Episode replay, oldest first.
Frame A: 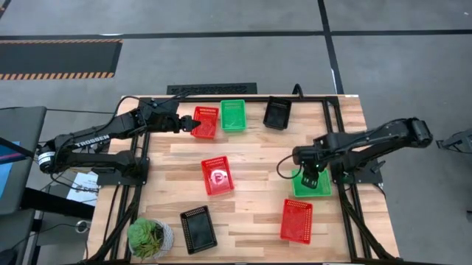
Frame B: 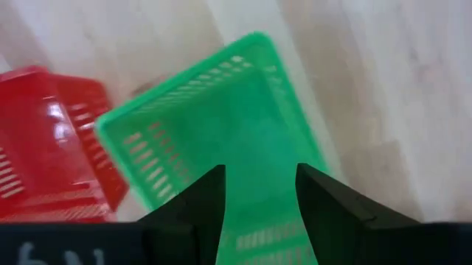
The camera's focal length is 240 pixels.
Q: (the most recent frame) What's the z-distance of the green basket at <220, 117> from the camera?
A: Around 189 mm
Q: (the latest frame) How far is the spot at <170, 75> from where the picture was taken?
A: Around 187 mm
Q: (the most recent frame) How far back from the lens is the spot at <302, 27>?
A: Around 162 mm
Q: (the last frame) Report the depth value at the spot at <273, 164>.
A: Around 193 mm
